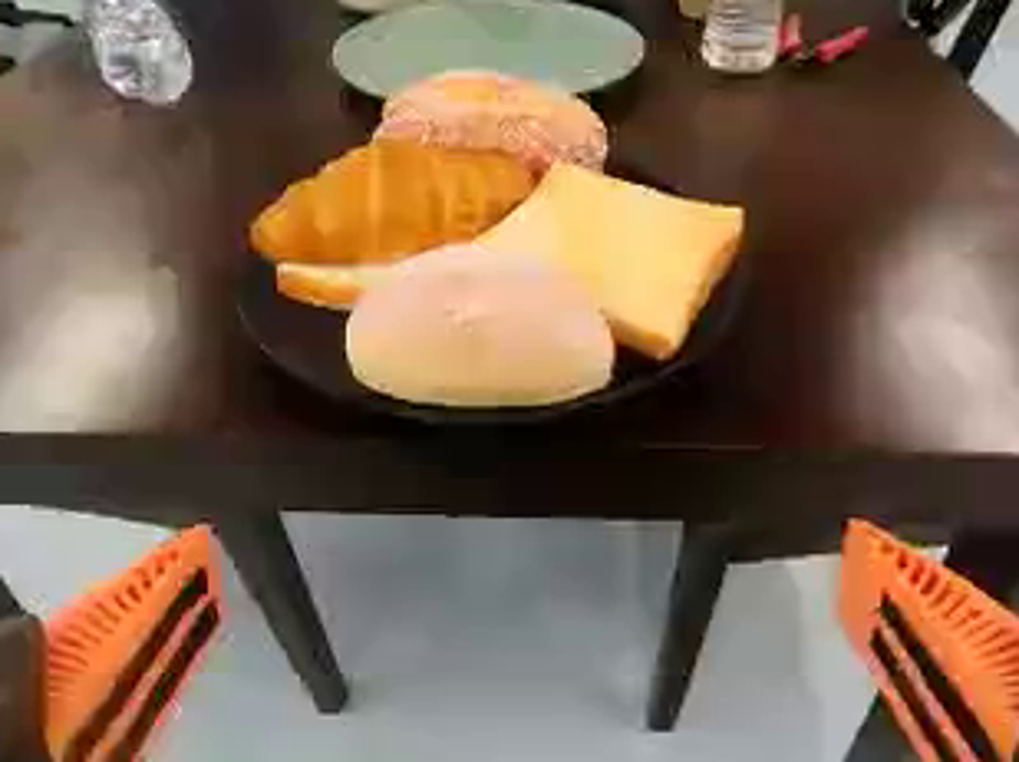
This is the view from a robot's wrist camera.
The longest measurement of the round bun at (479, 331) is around 4.2in.
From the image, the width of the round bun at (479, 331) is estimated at 2.7in.
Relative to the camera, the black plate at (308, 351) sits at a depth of 13.9in.
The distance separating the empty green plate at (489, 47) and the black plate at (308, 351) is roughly 16.4in.
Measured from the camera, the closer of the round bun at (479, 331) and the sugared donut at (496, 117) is the round bun.
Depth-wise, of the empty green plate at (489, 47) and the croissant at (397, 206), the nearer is the croissant.
